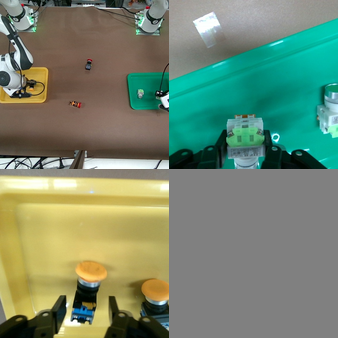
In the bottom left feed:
* **the yellow button near x=89, y=274 alignment move from the gripper's centerline:** right: 0 cm, up: 3 cm
